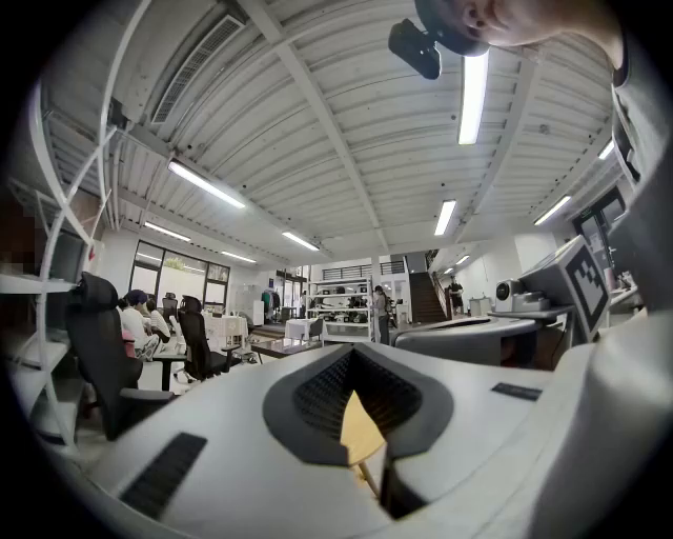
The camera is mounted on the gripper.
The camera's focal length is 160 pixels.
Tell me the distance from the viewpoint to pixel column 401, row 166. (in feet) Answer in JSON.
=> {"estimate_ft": 5.7}
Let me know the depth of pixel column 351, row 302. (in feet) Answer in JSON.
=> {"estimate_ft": 13.4}
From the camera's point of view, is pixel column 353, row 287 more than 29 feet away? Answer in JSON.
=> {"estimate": false}
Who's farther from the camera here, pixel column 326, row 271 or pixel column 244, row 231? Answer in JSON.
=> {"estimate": "pixel column 326, row 271"}
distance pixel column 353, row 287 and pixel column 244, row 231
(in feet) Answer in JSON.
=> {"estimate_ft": 9.9}
